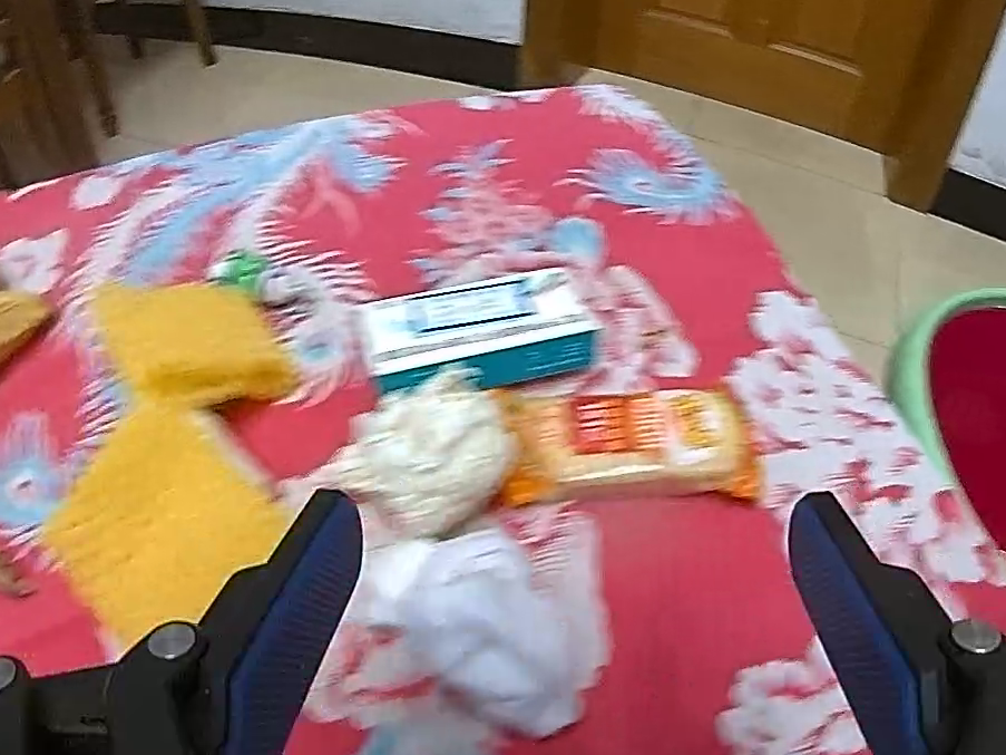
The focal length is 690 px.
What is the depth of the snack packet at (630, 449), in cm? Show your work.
True span ~ 3.6 cm
Opposite edges: (629, 395), (631, 492)
Span in the image = sqrt((631 - 629)**2 + (492 - 395)**2) = 97 px
Distance from the camera = focal length * true span / span in the image = 690 * 3.6 / 97 = 25.6 cm
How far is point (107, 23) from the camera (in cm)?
166.6
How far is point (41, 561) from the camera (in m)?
0.192
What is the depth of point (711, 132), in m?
1.520
